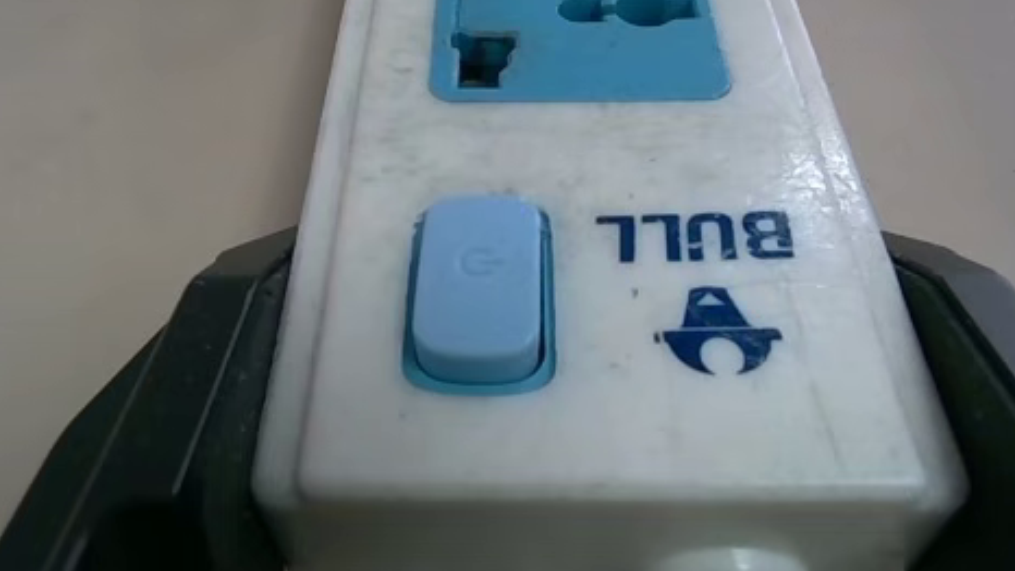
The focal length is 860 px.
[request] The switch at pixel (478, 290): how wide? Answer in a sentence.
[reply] The span of the switch at pixel (478, 290) from edge to edge is 1.1 cm.
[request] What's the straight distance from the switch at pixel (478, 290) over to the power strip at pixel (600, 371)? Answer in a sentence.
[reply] The distance of the switch at pixel (478, 290) from the power strip at pixel (600, 371) is about 1.2 cm.
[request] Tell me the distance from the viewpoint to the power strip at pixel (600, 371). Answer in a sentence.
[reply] The power strip at pixel (600, 371) sits 7.1 cm from the camera.
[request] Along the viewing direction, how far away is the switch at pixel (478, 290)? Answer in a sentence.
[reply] Along the camera's viewing axis, the switch at pixel (478, 290) is 7.3 cm out.
